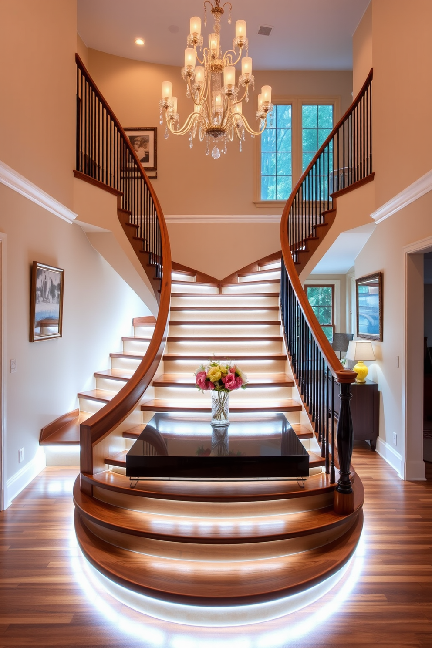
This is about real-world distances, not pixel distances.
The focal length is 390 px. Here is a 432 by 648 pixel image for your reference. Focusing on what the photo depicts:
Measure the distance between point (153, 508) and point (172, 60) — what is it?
23.4 ft

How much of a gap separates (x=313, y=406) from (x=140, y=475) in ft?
5.22

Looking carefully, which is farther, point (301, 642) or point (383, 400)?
point (383, 400)

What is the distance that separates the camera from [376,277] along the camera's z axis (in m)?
4.71

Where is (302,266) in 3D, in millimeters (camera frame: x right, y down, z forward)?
(1194, -797, 5391)

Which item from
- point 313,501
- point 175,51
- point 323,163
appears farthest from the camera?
point 175,51

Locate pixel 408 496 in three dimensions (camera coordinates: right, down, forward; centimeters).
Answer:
(174, 156, 354)

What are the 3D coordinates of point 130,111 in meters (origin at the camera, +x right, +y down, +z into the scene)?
(-1.50, -3.73, 6.86)

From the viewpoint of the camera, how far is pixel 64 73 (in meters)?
4.27

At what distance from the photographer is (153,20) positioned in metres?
5.79

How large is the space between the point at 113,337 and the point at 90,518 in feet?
11.5

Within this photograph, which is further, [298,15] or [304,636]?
[298,15]

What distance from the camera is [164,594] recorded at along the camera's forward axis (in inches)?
83.2

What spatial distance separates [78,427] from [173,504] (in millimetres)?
2101

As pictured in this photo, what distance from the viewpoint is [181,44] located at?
20.9 feet

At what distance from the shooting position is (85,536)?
8.64 ft

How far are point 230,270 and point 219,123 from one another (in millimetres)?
2803

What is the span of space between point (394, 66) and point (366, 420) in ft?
12.9

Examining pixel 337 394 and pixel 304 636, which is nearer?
pixel 304 636

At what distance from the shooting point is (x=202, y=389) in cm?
296

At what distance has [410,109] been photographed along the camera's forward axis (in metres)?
3.77

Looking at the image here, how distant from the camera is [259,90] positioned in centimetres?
694

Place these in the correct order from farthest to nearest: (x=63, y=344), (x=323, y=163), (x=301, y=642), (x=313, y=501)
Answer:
1. (x=323, y=163)
2. (x=63, y=344)
3. (x=313, y=501)
4. (x=301, y=642)
